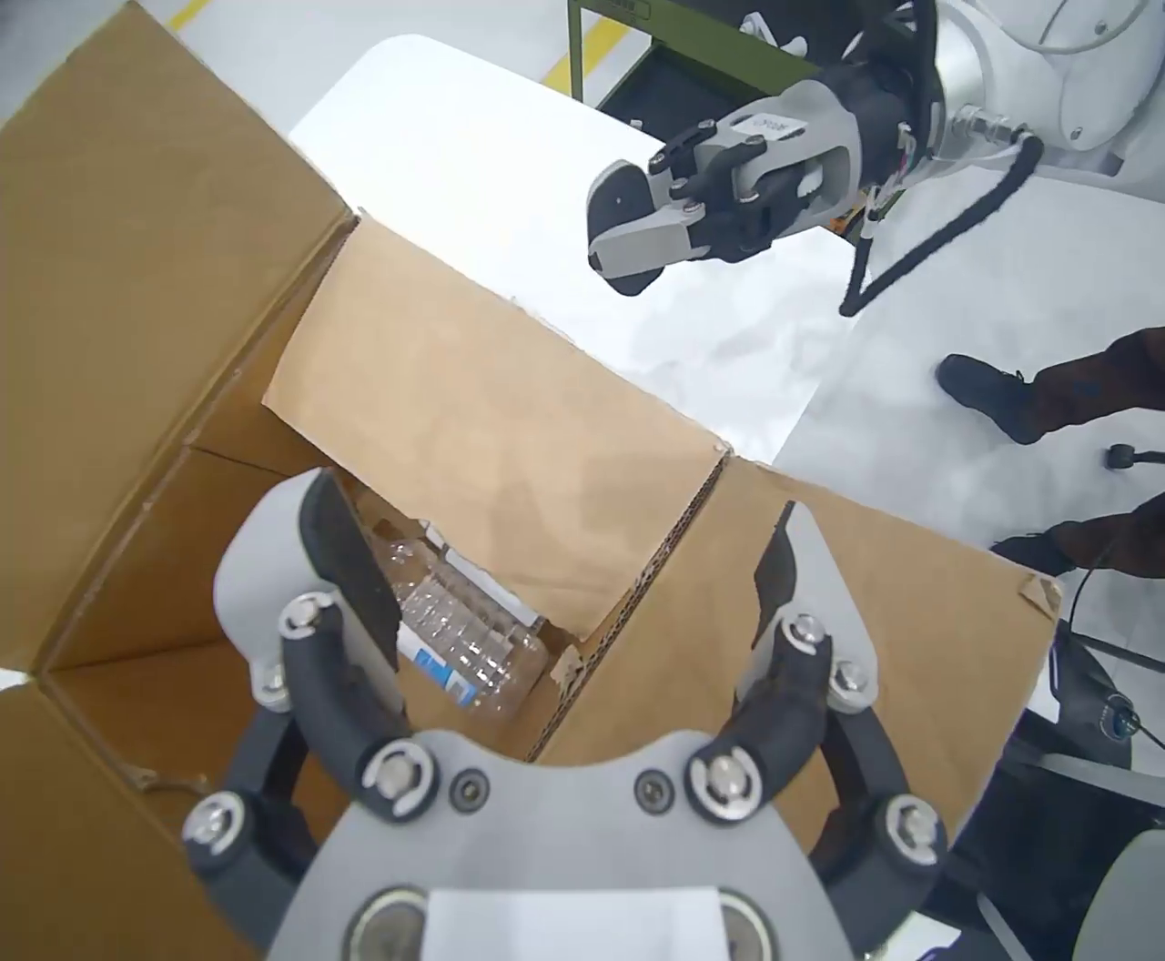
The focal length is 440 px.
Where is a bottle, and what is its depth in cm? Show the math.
Pixel: (459, 635)
Opposite edges: (413, 662), (478, 587)
Span in pixels = sqrt((478 - 413)^2 + (662 - 587)^2) = 99 px
True span: about 7.5 cm
Depth = focal length * true span / span in pixels = 440 * 7.5 / 99 = 33.3 cm
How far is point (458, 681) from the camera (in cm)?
32.5
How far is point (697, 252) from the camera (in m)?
0.197
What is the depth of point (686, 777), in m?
0.058
